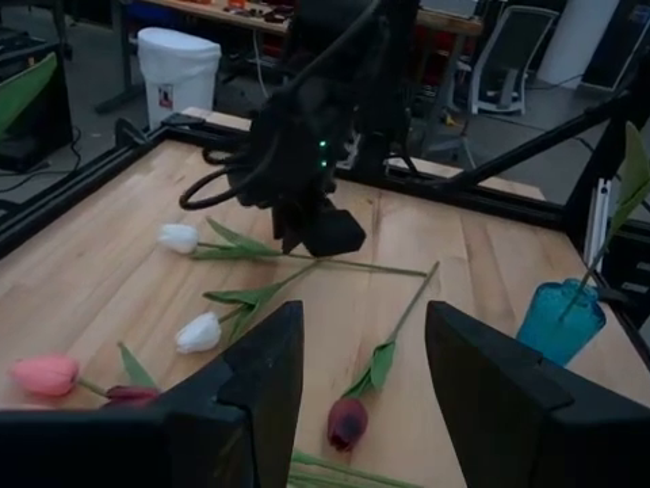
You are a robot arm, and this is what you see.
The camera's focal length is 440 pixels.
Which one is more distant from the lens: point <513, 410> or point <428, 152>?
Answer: point <428, 152>
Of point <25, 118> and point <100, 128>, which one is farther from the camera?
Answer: point <100, 128>
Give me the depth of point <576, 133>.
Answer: 0.689m
